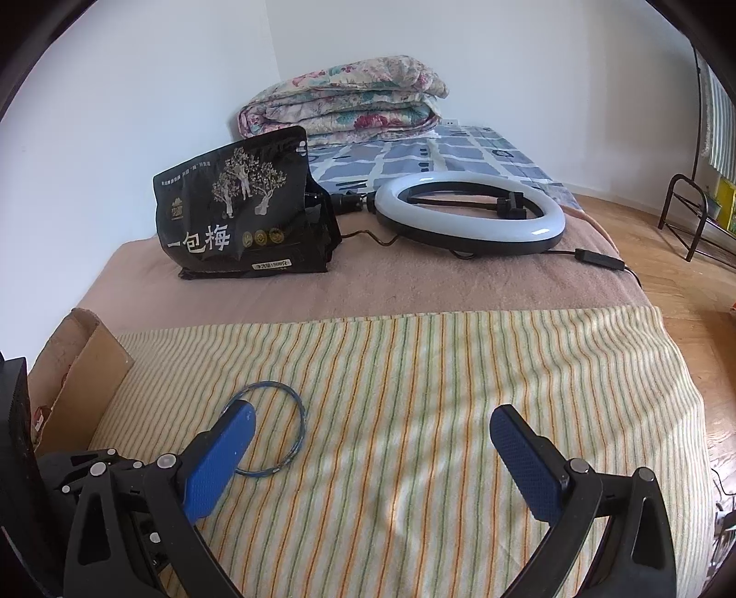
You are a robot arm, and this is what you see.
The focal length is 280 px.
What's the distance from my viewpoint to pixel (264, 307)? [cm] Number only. 26.0
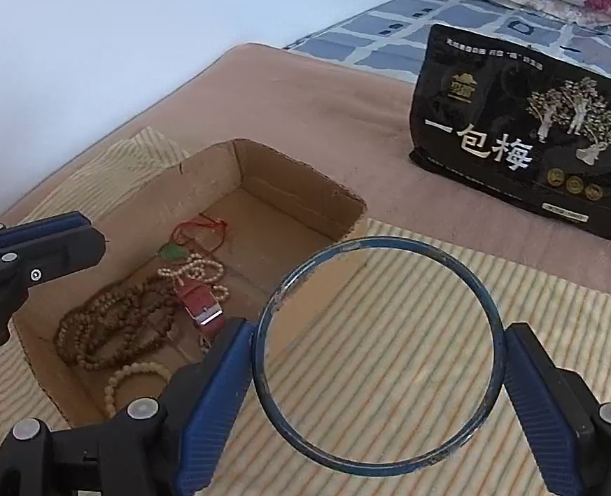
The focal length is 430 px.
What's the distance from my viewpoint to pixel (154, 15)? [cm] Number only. 53.2
